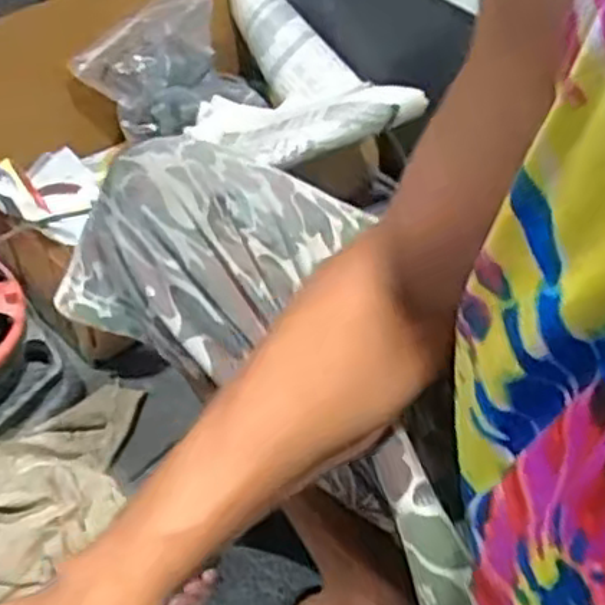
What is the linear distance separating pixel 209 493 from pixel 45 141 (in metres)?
0.707

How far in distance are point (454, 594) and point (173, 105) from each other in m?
0.749

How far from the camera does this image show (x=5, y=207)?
839 millimetres

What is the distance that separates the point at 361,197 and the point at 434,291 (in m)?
0.752

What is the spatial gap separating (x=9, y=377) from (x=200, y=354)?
37.8 centimetres

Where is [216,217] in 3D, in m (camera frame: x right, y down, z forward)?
(-0.055, -0.054, 0.541)

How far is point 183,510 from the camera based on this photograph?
0.410 meters

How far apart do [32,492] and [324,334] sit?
489 mm

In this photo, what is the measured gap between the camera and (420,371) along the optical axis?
439mm

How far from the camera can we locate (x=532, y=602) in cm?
30.8

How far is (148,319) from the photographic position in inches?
22.82

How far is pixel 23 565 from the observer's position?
0.766 m

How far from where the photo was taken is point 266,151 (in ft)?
3.028

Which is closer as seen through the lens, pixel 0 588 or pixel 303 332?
pixel 303 332

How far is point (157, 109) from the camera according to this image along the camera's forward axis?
3.334 ft

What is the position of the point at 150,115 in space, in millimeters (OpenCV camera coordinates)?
(-183, -224, 1013)

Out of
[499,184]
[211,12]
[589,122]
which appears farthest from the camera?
[211,12]

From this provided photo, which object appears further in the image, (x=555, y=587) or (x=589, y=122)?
(x=555, y=587)

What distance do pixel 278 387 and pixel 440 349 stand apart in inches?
3.48

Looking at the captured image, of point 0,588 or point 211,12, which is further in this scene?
point 211,12

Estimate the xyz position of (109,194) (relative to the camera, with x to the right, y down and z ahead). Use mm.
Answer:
(-125, -70, 549)

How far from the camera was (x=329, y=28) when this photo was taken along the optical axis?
3.456ft

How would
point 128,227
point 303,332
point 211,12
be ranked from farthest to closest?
point 211,12 > point 128,227 > point 303,332
